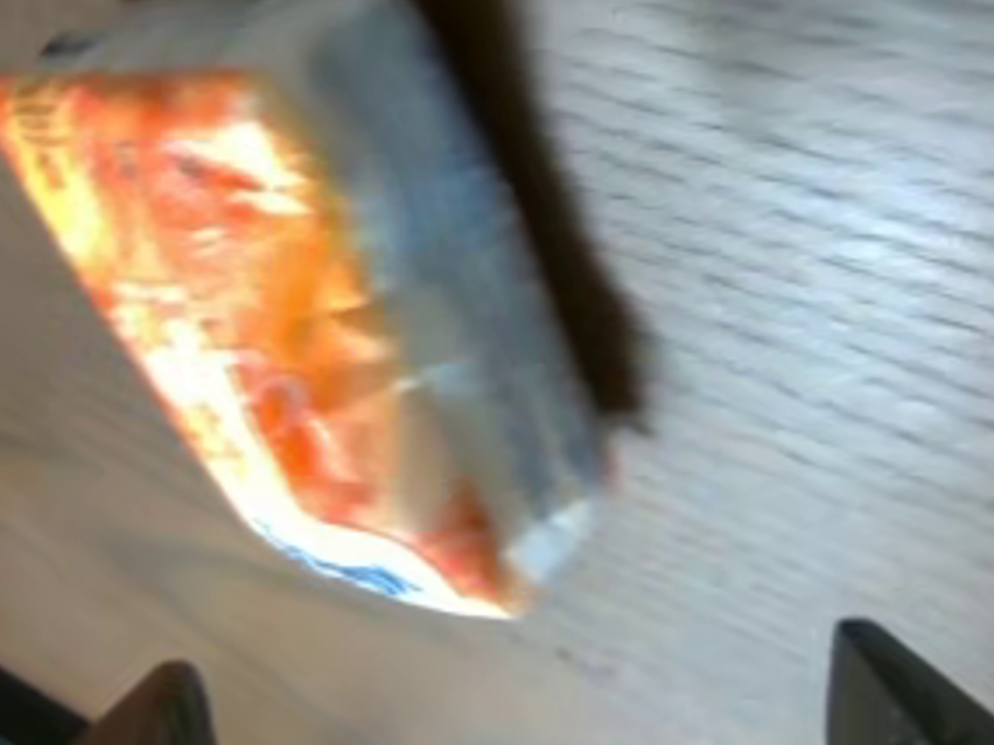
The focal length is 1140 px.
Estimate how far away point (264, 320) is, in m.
0.116
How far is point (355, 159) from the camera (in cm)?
10.7
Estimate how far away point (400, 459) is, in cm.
12.0
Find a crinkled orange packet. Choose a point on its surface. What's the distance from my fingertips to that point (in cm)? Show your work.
Where the fingertips would meet: at (484, 733), depth ≈ 9.5 cm
Crinkled orange packet: at (292, 316), depth ≈ 11.5 cm
Forward = object depth - fingertip depth = 11.5 - 9.5 = 2.0 cm
Right of the fingertips ≈ -1.9 cm
Down from the fingertips ≈ -3.5 cm
Straight-line distance = sqrt(forward^2 + right^2 + down^2) = sqrt(2.0^2 + (-1.9)^2 + (-3.5)^2) = 4.5 cm
